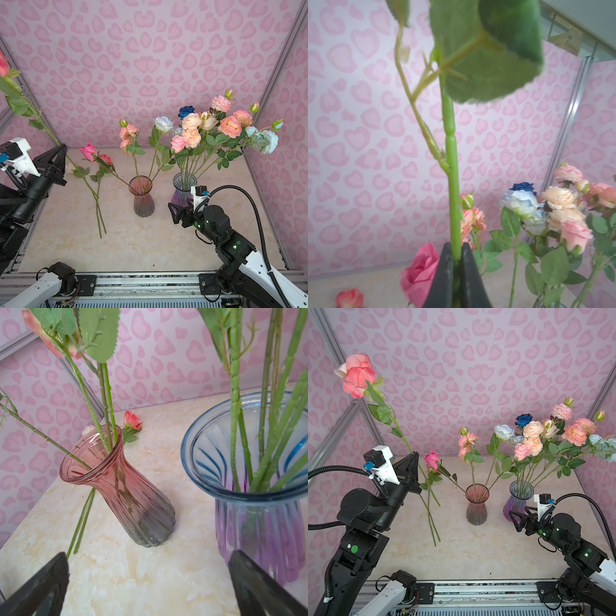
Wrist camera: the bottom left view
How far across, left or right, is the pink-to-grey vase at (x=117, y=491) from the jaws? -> 0.042 m to the left
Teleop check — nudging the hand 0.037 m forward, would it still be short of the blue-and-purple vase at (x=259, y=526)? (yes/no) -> Yes
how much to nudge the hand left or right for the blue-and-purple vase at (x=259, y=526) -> 0.099 m to the right
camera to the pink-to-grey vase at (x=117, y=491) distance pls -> 0.246 m
